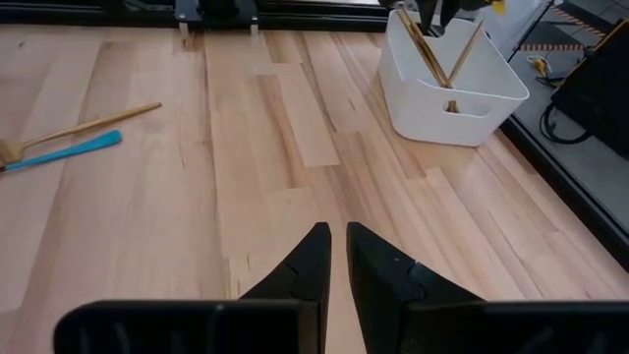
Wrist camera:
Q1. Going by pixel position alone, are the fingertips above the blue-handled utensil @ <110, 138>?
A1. No.

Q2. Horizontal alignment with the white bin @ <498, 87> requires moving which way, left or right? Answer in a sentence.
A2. To line up with the white bin @ <498, 87>, the gripper must shift right.

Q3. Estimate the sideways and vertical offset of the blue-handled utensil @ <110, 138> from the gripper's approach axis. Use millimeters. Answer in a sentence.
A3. The alignment correction needed for the blue-handled utensil @ <110, 138> in gripper coordinates is 221 millimeters to the left and 20 millimeters down.

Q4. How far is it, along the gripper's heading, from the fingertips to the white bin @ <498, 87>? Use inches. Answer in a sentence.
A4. The forward distance from the fingertips along the gripper's pointing direction to the white bin @ <498, 87> is 12.4 inches.

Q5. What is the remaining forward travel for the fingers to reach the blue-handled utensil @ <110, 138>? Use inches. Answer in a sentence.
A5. Ignoring sideways offset, the blue-handled utensil @ <110, 138> is ahead of the fingertips along the gripper's axis by 8.9 inches.

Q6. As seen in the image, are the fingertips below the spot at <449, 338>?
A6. No.

